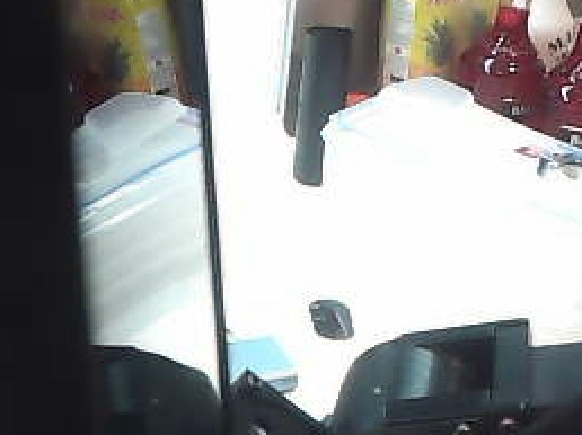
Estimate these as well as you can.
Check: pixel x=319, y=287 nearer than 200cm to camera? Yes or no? yes
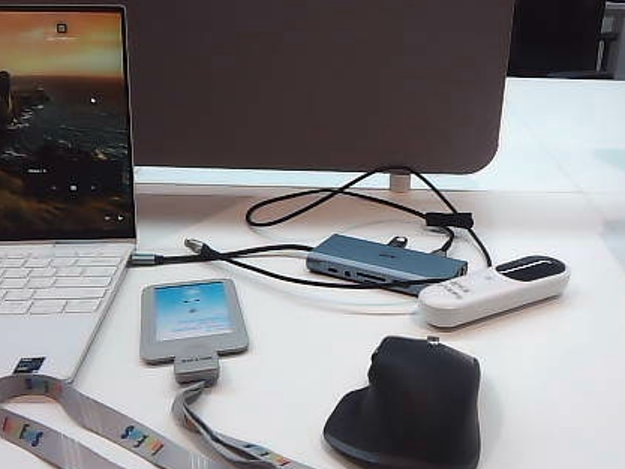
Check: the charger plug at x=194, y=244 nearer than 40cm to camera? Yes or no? no
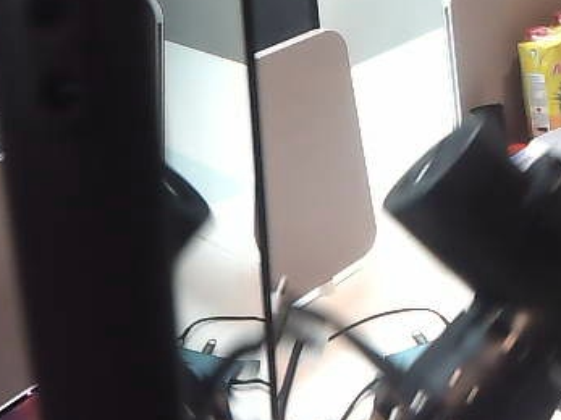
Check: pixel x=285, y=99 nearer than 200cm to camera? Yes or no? yes
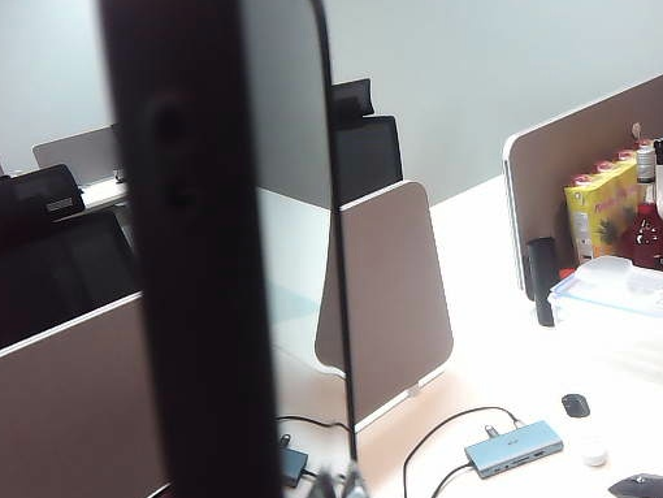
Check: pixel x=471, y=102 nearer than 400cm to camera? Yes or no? yes
